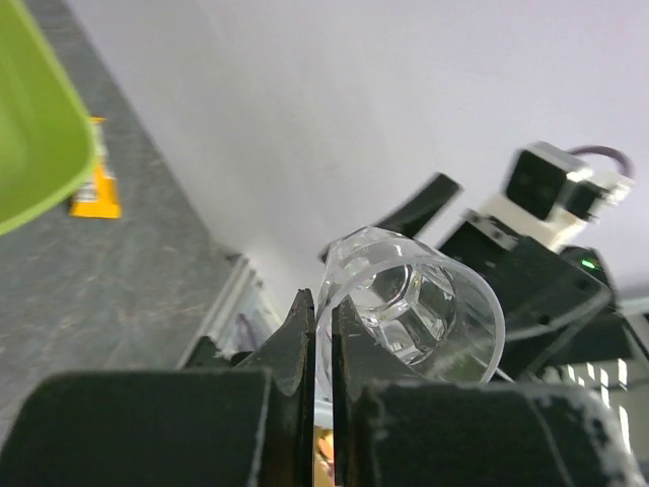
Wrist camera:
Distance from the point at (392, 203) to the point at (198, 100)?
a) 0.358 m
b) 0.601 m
a) 0.358 m
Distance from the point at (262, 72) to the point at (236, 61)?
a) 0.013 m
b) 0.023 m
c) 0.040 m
c) 0.040 m
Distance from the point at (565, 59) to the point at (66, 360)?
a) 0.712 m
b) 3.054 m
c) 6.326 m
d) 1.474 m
a) 0.712 m
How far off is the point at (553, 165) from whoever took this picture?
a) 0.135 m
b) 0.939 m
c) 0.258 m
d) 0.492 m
c) 0.258 m
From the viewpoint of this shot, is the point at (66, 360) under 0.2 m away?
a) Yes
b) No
b) No
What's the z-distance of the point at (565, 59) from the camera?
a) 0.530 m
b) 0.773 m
a) 0.530 m
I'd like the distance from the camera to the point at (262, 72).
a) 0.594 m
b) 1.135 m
a) 0.594 m
